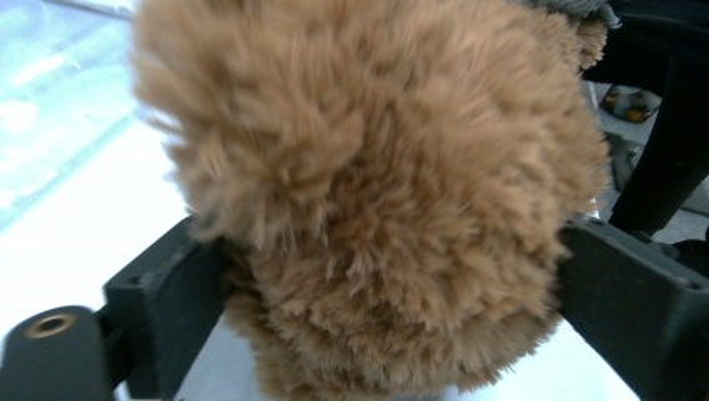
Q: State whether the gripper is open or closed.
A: The gripper is open, with its jaws spread apart on either side of a fluffy brown object.
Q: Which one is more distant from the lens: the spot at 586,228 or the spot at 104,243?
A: the spot at 104,243
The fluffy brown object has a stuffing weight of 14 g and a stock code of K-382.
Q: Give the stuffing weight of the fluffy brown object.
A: The stuffing weight of the fluffy brown object is 14 g.
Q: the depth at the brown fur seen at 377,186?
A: 2.7 inches
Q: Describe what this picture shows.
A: A fluffy brown object, possibly a plush toy, fills the middle of the view between two black gripper jaws, with a pale surface behind it.
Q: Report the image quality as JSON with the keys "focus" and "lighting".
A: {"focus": "soft, with some blur", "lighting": "bright, with the pale surface on the left washed out"}
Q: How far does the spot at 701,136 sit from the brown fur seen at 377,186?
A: 18.2 inches
